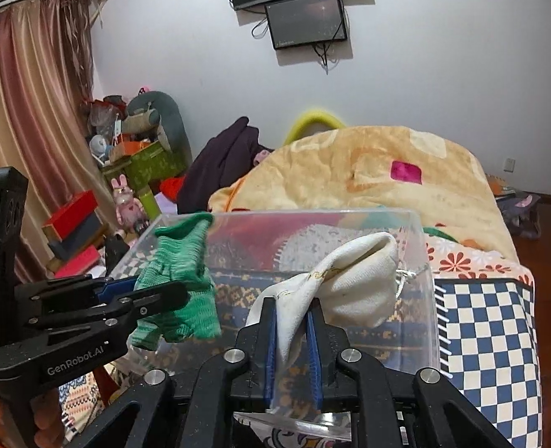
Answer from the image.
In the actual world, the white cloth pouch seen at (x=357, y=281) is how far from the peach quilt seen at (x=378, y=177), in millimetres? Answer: 536
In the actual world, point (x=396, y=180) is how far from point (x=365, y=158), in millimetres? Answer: 123
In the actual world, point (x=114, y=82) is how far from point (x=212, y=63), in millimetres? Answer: 930
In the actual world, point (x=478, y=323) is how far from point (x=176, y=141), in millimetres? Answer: 1768
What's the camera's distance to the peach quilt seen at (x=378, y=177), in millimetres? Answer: 591
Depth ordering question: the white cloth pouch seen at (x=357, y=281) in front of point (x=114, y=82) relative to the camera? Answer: Yes.
